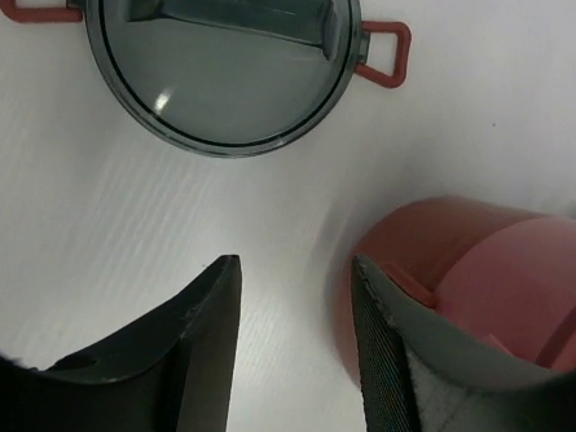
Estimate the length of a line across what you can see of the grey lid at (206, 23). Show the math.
Real span: about 14.2 cm
Edges: (87, 23), (359, 23)
Apparent span = 359 - 87 = 272 px
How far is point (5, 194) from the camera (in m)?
0.250
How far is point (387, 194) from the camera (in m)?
0.319
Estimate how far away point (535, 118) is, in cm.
34.8
